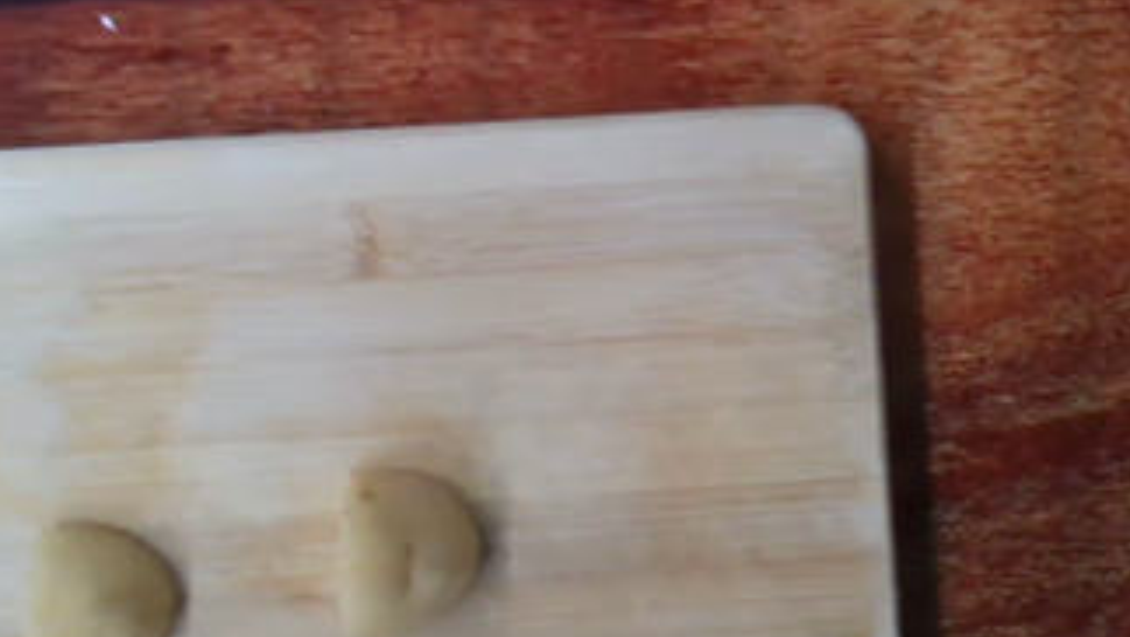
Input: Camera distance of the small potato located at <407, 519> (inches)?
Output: Roughly 15.2 in.
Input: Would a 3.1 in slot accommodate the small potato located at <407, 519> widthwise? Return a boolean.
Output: True
